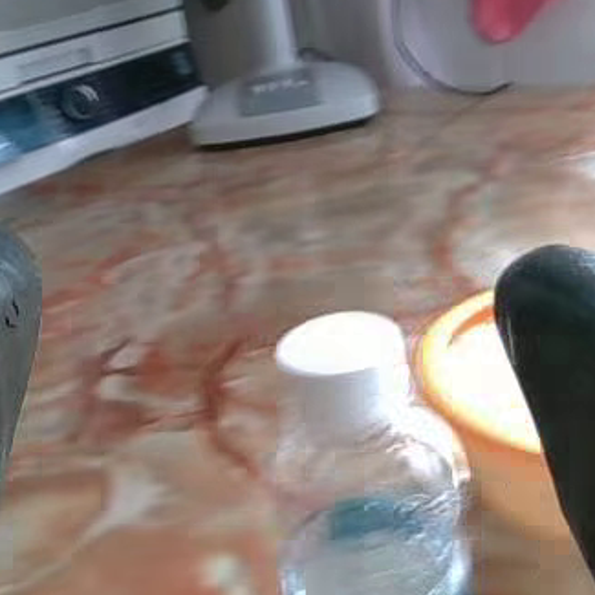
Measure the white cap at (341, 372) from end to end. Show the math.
True span ≈ 2.9 cm
Endpoints: (290, 390), (404, 352)
Span in the image = √((404 - 290)² + (390 - 352)²) = 120 px
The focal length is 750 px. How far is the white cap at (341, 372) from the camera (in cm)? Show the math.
Depth = focal length × true span / span in the image = 750 × 2.9 / 120 = 18.1 cm
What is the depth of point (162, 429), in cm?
39.4
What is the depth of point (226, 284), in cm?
54.3
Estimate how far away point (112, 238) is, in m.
0.682
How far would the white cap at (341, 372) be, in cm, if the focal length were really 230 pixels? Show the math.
Depth = focal length × true span / span in the image = 230 × 2.9 / 120 = 5.6 cm
